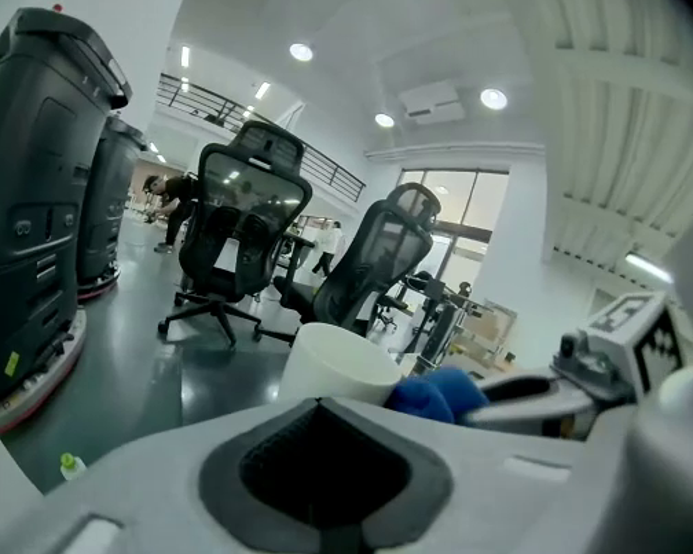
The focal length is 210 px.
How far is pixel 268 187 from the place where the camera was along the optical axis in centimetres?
82.8

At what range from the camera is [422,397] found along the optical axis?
0.11 m

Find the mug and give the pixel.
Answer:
[340, 360]

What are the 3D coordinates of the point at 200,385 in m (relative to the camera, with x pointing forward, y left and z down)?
(0.130, 0.119, 0.088)

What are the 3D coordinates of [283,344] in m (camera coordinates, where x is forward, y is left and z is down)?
(1.346, 0.433, 0.469)

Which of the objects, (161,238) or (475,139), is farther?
(475,139)

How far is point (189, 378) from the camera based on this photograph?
0.13 m

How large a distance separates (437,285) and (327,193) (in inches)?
183.44

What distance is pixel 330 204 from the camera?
5.64m

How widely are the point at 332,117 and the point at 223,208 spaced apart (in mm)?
6037

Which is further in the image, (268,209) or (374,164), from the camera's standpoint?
(374,164)

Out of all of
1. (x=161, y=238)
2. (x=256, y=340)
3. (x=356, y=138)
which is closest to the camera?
(x=256, y=340)

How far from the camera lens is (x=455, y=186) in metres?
5.19

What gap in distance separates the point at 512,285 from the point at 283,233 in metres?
4.49

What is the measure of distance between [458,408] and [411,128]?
702.7 centimetres

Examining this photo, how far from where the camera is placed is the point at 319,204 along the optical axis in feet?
18.18

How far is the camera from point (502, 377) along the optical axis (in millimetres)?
170

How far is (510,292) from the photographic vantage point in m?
3.64
